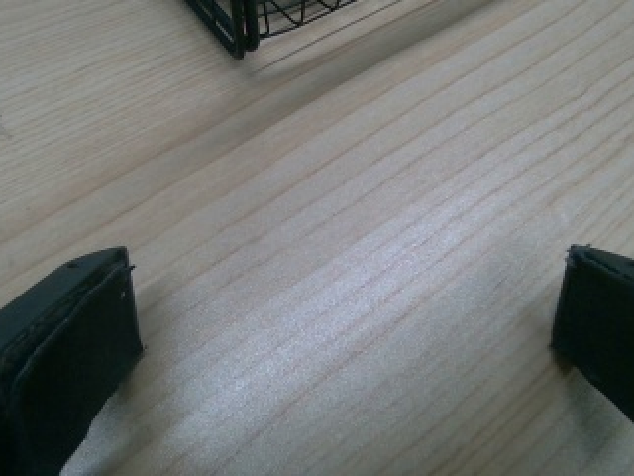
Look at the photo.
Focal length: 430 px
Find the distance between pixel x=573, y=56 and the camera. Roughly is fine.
About 138 mm
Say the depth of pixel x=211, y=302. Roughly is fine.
About 100 mm
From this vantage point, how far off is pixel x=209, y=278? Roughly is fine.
About 102 mm
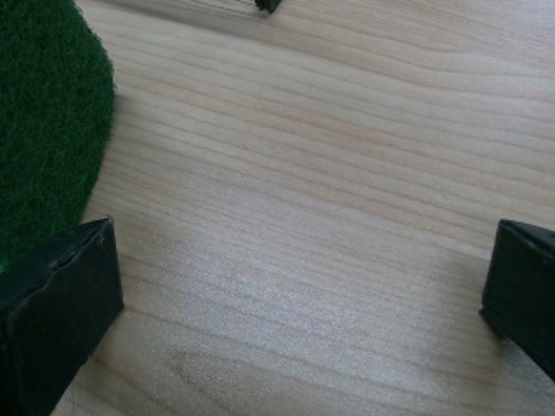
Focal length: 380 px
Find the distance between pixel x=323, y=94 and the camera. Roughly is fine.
About 127 mm
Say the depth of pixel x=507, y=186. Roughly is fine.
About 112 mm
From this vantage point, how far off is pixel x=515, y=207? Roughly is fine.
About 109 mm
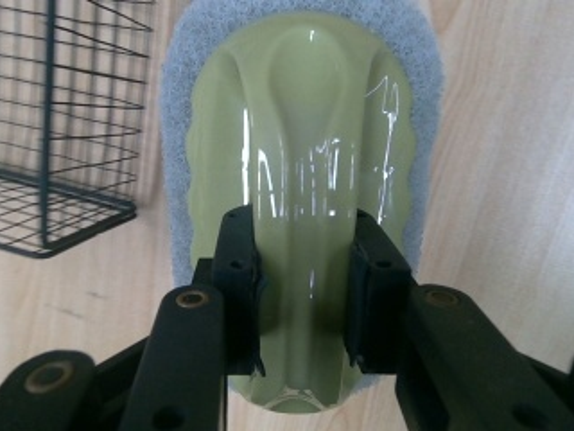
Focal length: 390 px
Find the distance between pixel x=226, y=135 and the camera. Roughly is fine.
About 92 mm
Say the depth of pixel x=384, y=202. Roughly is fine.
About 101 mm
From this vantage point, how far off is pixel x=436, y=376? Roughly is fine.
About 62 mm
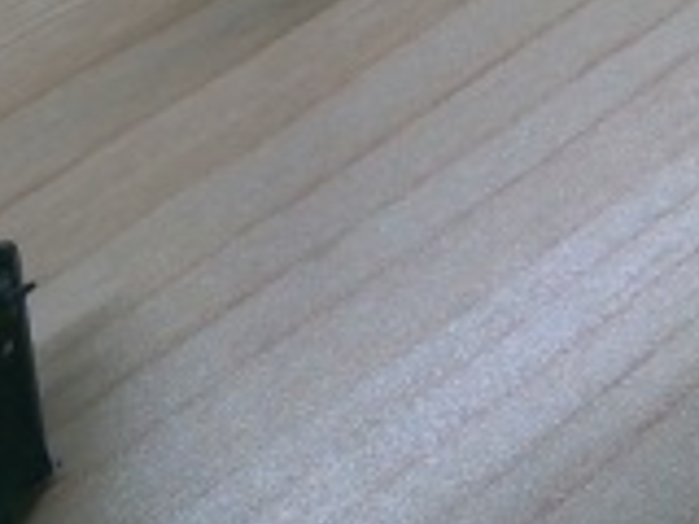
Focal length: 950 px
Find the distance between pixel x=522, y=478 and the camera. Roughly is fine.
About 95 mm
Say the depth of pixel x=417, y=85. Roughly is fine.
About 115 mm
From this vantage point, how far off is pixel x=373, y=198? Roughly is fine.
About 109 mm
